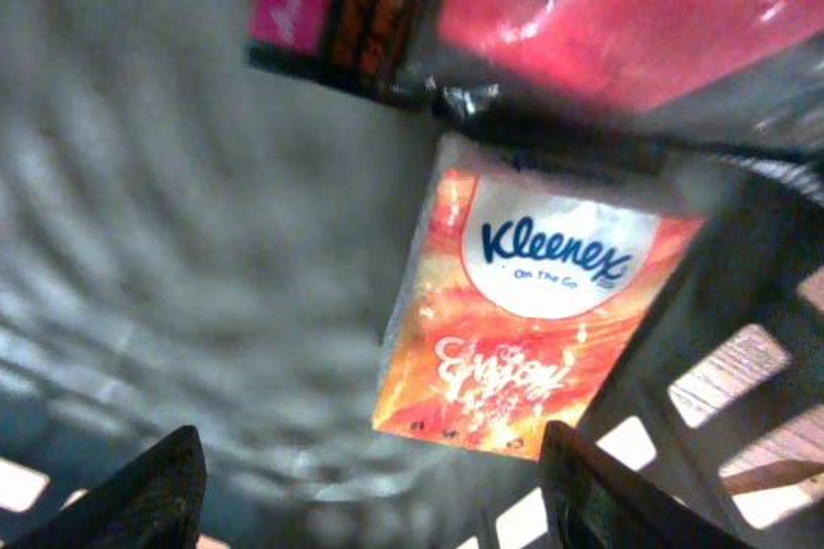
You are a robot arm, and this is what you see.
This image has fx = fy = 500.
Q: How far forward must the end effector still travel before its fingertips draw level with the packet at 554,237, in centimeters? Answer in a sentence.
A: In the pointing direction, the distance still to close between the jaws and the packet at 554,237 is 1.7cm.
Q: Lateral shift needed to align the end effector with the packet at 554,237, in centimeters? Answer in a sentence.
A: The sideways correction needed to align the end effector with the packet at 554,237 is 3.5cm to the right.
